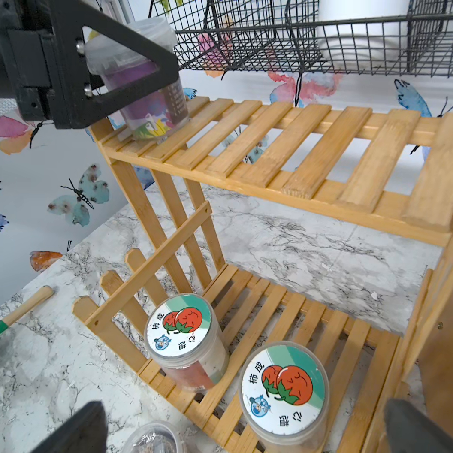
Aiming the tool tip at the plain wooden stand near column 449, row 208 without moving forward requires 10 cm right and 5 cm up.
Along the camera's viewing axis, the plain wooden stand near column 449, row 208 is 13 cm out.
